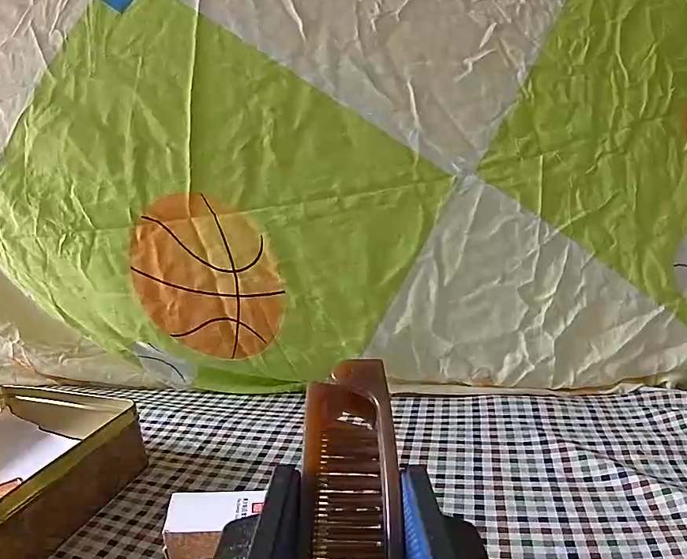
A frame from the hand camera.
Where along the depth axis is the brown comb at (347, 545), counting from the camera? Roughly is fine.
10 cm from the camera.
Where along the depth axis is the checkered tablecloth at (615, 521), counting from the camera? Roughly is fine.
24 cm from the camera.
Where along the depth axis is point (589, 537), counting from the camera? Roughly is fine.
23 cm from the camera.
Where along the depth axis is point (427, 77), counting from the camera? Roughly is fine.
40 cm from the camera.
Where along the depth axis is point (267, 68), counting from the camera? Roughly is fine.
41 cm from the camera.
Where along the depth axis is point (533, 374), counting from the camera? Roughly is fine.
43 cm from the camera.
